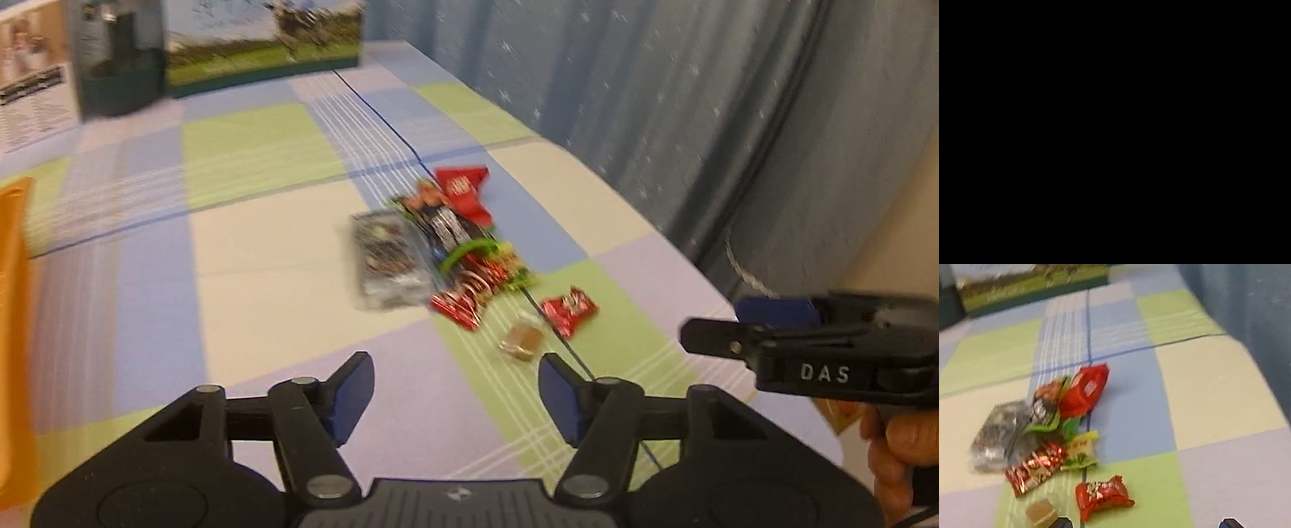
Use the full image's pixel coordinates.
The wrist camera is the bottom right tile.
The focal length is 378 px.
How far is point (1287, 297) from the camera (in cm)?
76.8
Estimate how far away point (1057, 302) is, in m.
0.617
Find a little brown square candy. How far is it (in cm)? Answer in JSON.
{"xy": [1041, 513], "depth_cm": 26.0}
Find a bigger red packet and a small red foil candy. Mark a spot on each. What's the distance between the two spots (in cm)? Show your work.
Bigger red packet: pixel (1089, 390), depth ≈ 35.7 cm
Small red foil candy: pixel (1103, 496), depth ≈ 26.4 cm
Gap in the image plane ≈ 9.0 cm
Depth gap = 35.7 − 26.4 = 9.3 cm
Straight-line distance = √(gap in the image plane² + depth gap²) = √(9.0² + 9.3²) = 12.9 cm
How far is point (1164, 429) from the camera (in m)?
0.329
